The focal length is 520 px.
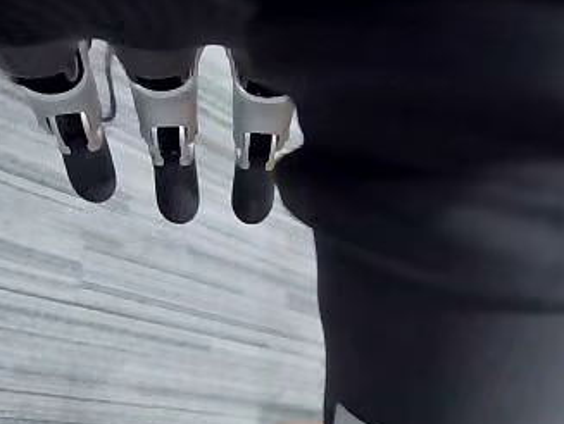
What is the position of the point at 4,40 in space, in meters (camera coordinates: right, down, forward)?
(-0.048, -0.029, 0.094)

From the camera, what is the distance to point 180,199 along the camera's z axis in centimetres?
19.1

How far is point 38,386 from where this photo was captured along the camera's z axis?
53.3cm

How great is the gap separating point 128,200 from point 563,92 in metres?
0.660

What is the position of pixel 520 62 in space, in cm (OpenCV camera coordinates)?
(2.1, -1.3, 4.8)

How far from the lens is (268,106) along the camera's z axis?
14.6 cm

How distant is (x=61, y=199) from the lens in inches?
24.18

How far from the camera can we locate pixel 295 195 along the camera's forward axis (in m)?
0.066

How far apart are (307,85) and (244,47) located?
0.016 meters

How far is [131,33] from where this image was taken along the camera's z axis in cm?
8.7

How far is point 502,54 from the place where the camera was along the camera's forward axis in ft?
0.158

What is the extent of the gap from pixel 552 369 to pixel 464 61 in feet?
0.116

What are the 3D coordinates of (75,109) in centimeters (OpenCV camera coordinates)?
(-5.3, -2.6, 13.9)

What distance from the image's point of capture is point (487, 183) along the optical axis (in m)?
0.052

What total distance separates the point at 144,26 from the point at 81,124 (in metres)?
0.071

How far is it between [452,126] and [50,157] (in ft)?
2.097

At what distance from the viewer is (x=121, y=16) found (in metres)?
0.083

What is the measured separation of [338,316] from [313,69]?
30mm
